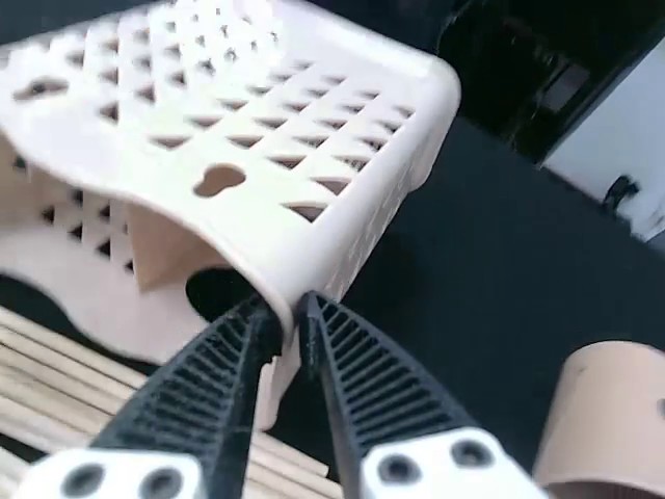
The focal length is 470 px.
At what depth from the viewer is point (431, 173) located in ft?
1.060

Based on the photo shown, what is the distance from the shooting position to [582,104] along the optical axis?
1.247 metres

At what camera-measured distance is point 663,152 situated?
1.278 m

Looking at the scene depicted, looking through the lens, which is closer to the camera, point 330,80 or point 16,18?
point 330,80

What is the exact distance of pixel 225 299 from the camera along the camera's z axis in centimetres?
21.7

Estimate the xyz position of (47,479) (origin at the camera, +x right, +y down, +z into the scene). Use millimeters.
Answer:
(-43, 36, 73)

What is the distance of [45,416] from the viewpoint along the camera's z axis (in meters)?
0.169

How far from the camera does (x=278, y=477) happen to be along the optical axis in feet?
0.591

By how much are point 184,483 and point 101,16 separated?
335 millimetres

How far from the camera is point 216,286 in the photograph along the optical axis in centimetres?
22.1

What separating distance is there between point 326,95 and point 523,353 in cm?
16.9

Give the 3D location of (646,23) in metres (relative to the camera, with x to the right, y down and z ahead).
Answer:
(0.742, -0.512, 1.088)

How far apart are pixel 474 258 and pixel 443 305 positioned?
0.046 metres

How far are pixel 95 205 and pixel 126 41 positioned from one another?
3.04 inches

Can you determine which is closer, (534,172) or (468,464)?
(468,464)

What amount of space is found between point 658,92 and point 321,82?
4.536 ft

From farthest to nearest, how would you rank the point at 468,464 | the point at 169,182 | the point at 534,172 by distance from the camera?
the point at 534,172 → the point at 169,182 → the point at 468,464

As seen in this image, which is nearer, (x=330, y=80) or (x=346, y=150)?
(x=346, y=150)

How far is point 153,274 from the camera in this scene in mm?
209

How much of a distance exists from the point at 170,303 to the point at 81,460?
135 millimetres

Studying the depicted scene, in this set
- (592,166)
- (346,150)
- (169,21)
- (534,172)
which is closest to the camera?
(346,150)

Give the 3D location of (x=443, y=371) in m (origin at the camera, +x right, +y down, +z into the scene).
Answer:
(0.057, 0.062, 0.231)

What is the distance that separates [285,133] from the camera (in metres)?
0.165
